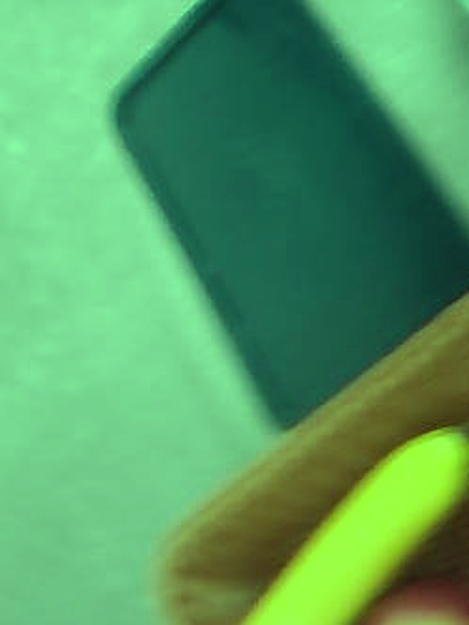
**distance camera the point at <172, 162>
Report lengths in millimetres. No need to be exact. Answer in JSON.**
{"result_mm": 556}

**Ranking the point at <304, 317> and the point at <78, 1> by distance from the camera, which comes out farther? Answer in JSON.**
{"result": "point at <78, 1>"}

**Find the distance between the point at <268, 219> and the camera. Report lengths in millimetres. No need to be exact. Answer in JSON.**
{"result_mm": 510}

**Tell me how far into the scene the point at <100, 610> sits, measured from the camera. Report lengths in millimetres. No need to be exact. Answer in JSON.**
{"result_mm": 575}

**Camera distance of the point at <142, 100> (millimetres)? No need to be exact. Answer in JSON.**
{"result_mm": 574}

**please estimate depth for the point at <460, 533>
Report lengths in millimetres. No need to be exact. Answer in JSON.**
{"result_mm": 432}

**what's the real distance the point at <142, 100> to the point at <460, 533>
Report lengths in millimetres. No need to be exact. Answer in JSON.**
{"result_mm": 337}

